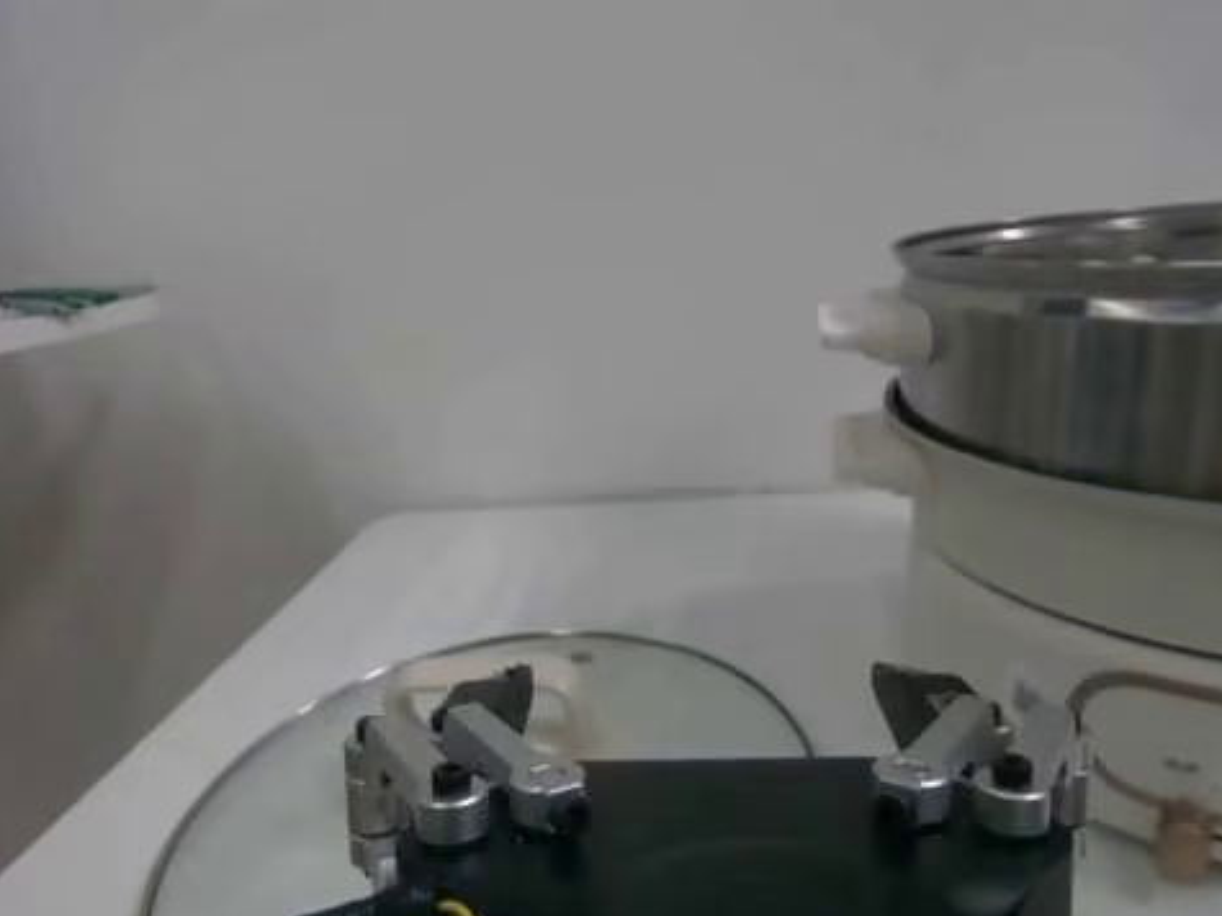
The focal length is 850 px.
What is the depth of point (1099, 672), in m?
0.30
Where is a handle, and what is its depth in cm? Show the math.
Pixel: (873, 322)
Endpoints: (819, 328), (932, 328)
Size in the image = 932 − 819 = 113 px
True size ≈ 4.6 cm
Depth = focal length × true size / size in the image = 850 × 4.6 / 113 = 34.6 cm
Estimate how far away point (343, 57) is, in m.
0.64
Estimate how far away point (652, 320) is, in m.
0.69
